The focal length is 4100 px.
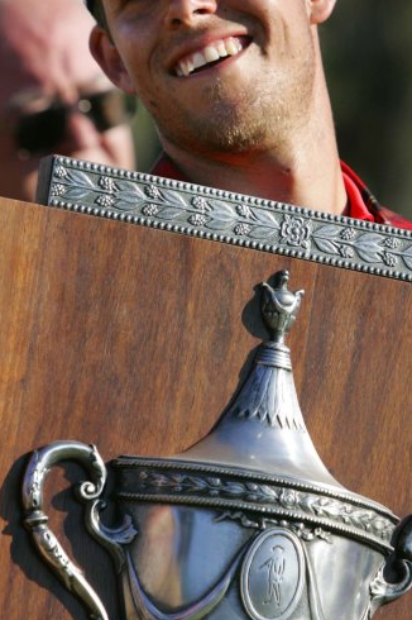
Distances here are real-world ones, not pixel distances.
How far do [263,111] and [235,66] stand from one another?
3.2 inches

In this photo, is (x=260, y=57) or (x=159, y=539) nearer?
(x=159, y=539)

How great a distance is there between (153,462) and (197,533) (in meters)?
0.09

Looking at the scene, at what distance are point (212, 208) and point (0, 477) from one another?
46cm

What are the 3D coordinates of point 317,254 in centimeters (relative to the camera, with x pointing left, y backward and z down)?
(-13, -483, -6)

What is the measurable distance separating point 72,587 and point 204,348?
0.35 meters

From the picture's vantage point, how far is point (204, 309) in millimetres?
4704

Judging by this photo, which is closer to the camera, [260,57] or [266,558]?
[266,558]

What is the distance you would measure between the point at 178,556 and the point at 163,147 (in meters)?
1.28

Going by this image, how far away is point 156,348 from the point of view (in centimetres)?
465

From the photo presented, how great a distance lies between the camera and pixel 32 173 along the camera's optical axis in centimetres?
916

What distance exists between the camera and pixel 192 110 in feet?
17.9

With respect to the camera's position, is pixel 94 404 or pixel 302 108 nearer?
pixel 94 404

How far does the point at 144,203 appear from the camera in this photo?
4.70m

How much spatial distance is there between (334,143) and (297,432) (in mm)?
1211

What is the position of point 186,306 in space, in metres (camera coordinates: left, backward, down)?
(0.02, -4.69, 0.00)

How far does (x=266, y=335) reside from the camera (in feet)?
15.5

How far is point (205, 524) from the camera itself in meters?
4.53

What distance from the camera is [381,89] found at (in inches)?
1507

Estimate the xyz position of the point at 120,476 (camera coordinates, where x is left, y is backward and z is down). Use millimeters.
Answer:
(95, -4574, 185)

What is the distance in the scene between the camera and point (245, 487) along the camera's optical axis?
4.54 metres
